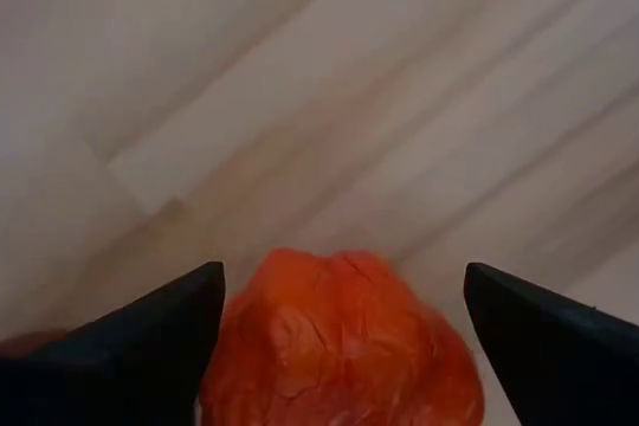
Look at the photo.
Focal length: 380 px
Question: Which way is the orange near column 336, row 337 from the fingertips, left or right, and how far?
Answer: 0.5 cm left

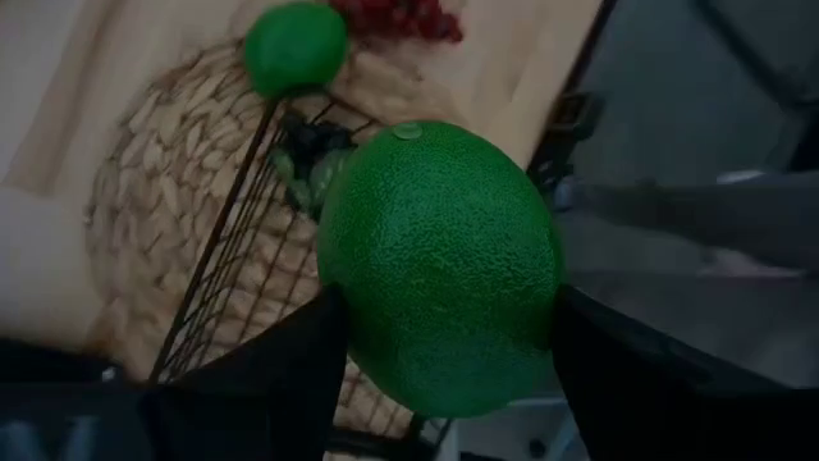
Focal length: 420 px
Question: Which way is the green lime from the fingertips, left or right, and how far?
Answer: 0.4 cm left

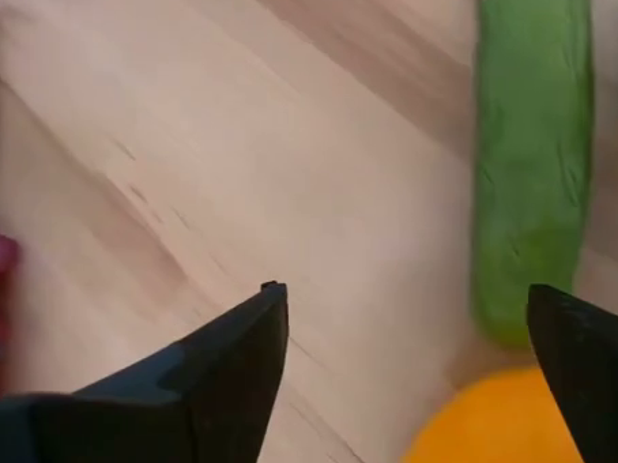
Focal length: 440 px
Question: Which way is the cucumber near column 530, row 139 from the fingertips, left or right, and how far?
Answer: 3.6 cm right

